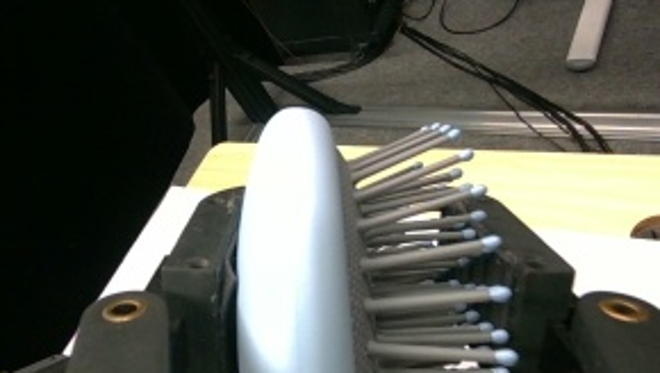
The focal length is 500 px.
- Distance of the bristles near x=426, y=299 from the lens?
(1) 0.08 m
(2) 0.23 m
(3) 0.05 m
(4) 0.14 m
- 1
- Length of the straight line joining the bristles near x=426, y=299 and the spot at x=349, y=319 (meters)?
- 0.02 m
- Which one is less deep in the scene, the spot at x=595, y=274 or the spot at x=256, y=89?
(1) the spot at x=595, y=274
(2) the spot at x=256, y=89
- 1
- Along the viewing direction, how far away is the spot at x=335, y=26?
(1) 0.92 m
(2) 0.50 m
(3) 0.27 m
(4) 1.68 m
- 4
- How much farther from the camera is the spot at x=37, y=119 than the spot at x=349, y=319?
(1) 2.61 m
(2) 1.09 m
(3) 1.68 m
- 2
- Looking at this photo, what's the depth of the spot at x=260, y=1?
(1) 0.87 m
(2) 1.61 m
- 2
- How far away does the spot at x=205, y=112 sit from the point where this was shot?
(1) 3.71 m
(2) 7.68 m
(3) 1.79 m
(4) 0.86 m
- 3
- The spot at x=37, y=119 is how far from the spot at x=205, y=112?
(1) 0.69 m
(2) 0.96 m
(3) 1.91 m
(4) 1.36 m
- 1
